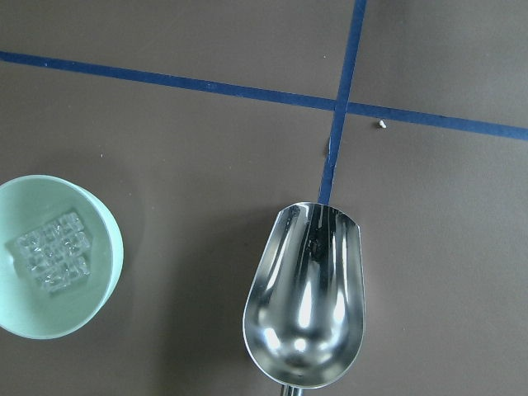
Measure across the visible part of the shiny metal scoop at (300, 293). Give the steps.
True size ≈ 9.6 cm
Edge pixels: (252, 279), (364, 313)
Size in the image = √((364 - 252)² + (313 - 279)²) = 117 px
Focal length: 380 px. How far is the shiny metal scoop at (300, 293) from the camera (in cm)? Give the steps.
Depth = focal length · true size / size in the image = 380 · 9.6 / 117 = 31.2 cm
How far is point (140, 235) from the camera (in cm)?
36.3
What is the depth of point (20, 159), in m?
0.376
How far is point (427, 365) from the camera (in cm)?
33.5
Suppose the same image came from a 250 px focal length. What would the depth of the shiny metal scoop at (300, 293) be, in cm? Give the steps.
Depth = focal length · true size / size in the image = 250 · 9.6 / 117 = 20.5 cm
